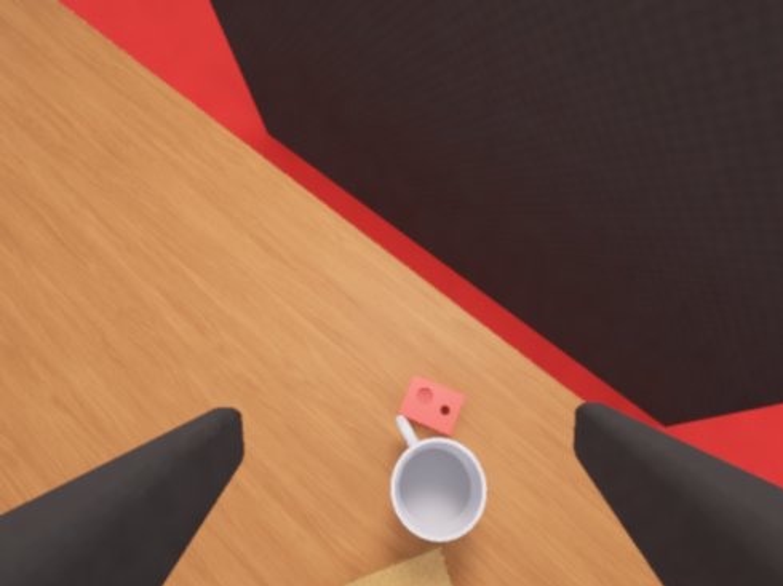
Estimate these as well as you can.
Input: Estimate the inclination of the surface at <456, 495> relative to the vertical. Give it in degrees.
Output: 90
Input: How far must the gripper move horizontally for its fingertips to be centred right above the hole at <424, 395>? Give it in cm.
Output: 8
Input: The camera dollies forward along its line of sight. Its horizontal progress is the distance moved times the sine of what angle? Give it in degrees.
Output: 24
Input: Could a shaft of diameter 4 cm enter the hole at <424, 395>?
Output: no
